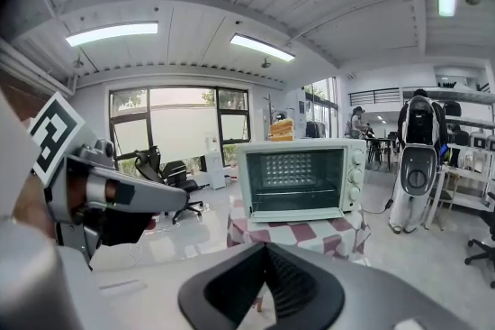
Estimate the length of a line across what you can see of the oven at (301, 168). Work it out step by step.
Physical span ≈ 26.4 cm
Endpoints: (300, 139), (305, 219)
Span in pixels = √((305 − 300)² + (219 − 139)²) = 80 px
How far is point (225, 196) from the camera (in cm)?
258.8
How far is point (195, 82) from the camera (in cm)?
261.5
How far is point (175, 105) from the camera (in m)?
2.587
